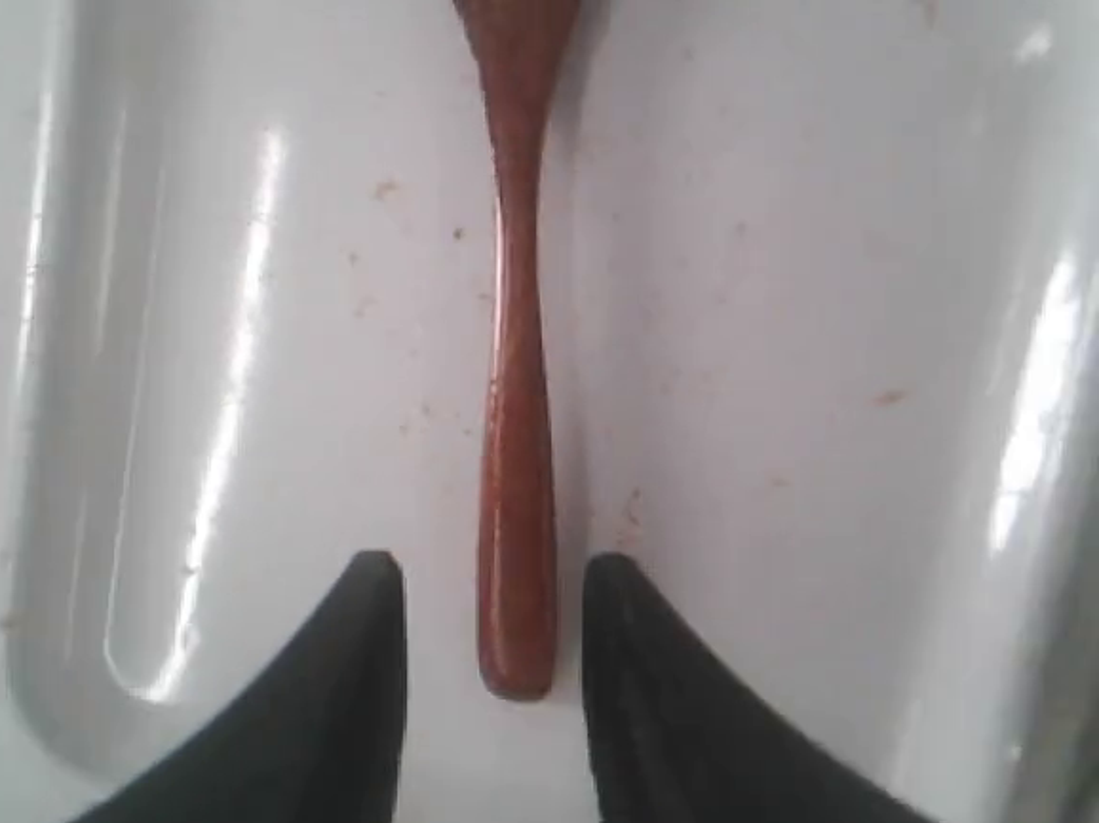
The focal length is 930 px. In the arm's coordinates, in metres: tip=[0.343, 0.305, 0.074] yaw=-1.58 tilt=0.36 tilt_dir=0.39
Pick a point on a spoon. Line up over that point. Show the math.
Spoon: at (518, 37)
Spot straight below the gripper: (509, 605)
Gap right in the image ≈ -0.001 m
Gap up in the image ≈ 0.093 m
Image right, in the arm's axes = (cos(yaw), sin(yaw)) = (cos(-1.58), sin(-1.58)) = (-0.009, -1.000)
Image up, in the arm's axes = (-sin(yaw), cos(yaw)) = (1.000, -0.009)
Move = gap right × image right + gap up × image up = -0.001 × (-0.009, -1.000) + 0.093 × (1.000, -0.009) = (0.093, 0.000) m
Goal = tip + move = (0.343, 0.305) + (0.093, 0.000) = (0.436, 0.305) m
Length of the move = √(0.093² + 0.000²) = 0.093 m
Lined up already (within 0.02 m)? 0.093 ≥ 0.02, so no
